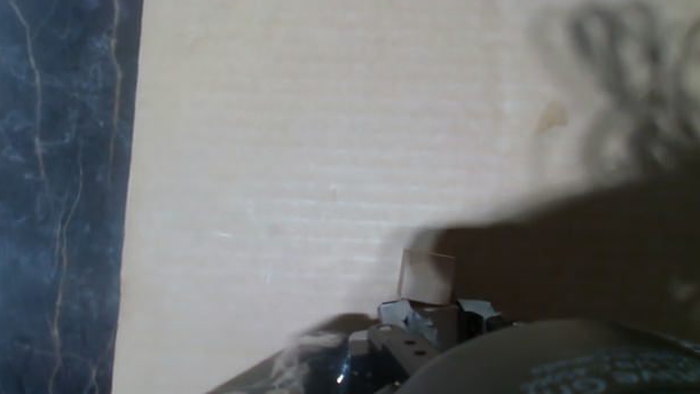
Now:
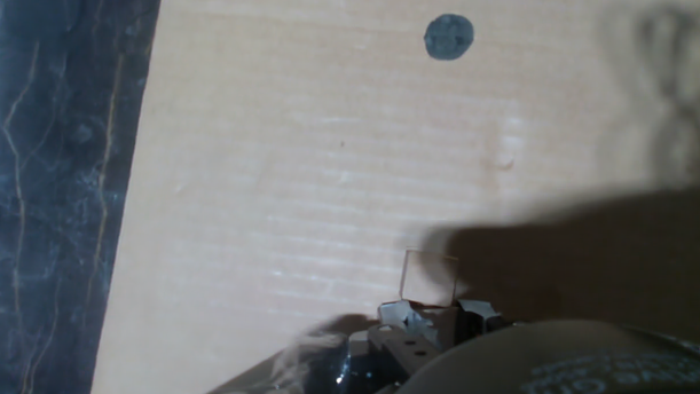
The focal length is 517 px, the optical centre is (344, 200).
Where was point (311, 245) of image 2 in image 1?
[324, 86]
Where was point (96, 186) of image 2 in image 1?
[109, 49]
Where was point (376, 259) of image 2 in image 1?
[388, 92]
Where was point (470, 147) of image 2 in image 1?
out of view
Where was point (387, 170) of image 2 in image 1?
[391, 8]
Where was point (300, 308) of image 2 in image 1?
[319, 145]
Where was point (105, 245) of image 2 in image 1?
[124, 105]
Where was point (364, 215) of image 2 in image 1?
[373, 53]
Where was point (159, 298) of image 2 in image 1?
[182, 148]
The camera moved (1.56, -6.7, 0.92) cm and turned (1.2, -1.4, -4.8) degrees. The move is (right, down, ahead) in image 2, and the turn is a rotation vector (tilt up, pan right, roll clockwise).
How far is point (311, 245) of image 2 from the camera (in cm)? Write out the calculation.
Same point in image 1: (324, 86)
Lens distortion: small
Without the rotation = (324, 86) rotated by (-1.2, 1.4, 4.8) degrees = (346, 97)
Shift in y = 97 − 245 = -148 px
Pixels from centre = 97 − 200 = -103 px
Depth = (focal length × move down − pixels from centre × move ahead) ÷ shift = (517 × (-6.7) − (-103) × 0.92) ÷ (-148) = (-3463.9 − (-94.76)) ÷ (-148) = -3369.14 ÷ (-148) = 22.8 cm
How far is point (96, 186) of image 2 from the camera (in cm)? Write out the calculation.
Same point in image 1: (109, 49)
Lens distortion: small
Without the rotation = (109, 49) rotated by (-1.2, 1.4, 4.8) degrees = (138, 44)
Shift in y = 44 − 186 = -142 px
Pixels from centre = 44 − 200 = -156 px
Depth = (focal length × move down − pixels from centre × move ahead) ÷ shift = (517 × (-6.7) − (-156) × 0.92) ÷ (-142) = (-3463.9 − (-143.52)) ÷ (-142) = -3320.38 ÷ (-142) = 23.4 cm
